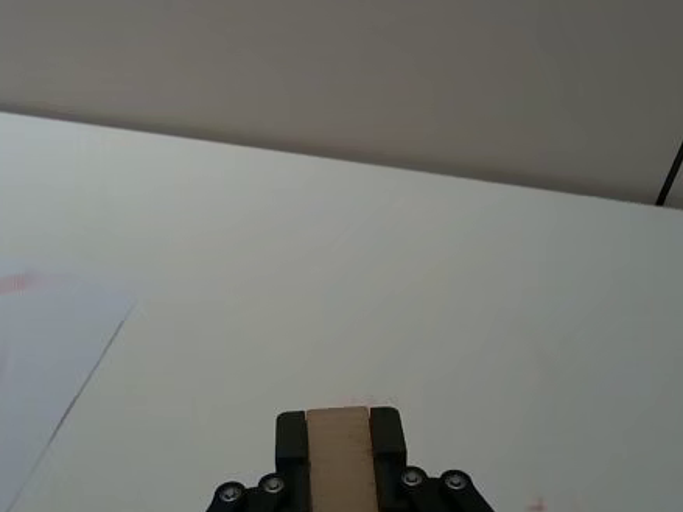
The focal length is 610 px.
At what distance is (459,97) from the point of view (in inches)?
15.14

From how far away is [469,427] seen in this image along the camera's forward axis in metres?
0.279

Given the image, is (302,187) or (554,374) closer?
(554,374)

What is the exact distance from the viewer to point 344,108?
0.405 metres

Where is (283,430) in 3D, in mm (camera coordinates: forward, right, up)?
(156, -15, -45)

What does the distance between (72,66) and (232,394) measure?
0.279 m

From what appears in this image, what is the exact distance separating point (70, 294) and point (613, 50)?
0.330 meters

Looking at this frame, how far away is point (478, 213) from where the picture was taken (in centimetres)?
38.2

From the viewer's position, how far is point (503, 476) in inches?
10.35

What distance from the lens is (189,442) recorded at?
0.269 m

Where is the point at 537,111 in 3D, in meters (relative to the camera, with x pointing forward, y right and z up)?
(0.380, 0.120, 0.089)

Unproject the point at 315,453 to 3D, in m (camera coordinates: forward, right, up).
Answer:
(0.152, -0.007, -0.050)

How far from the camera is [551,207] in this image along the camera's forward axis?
38.9 centimetres

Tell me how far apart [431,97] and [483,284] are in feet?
0.416

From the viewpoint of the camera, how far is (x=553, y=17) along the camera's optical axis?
0.343 meters

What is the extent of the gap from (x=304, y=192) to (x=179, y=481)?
0.198 meters

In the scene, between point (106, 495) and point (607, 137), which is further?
point (607, 137)

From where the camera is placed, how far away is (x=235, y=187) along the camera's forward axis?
0.394 m

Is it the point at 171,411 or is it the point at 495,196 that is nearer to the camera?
the point at 171,411

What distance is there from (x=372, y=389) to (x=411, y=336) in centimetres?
3.8

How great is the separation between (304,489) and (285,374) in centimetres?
15.3
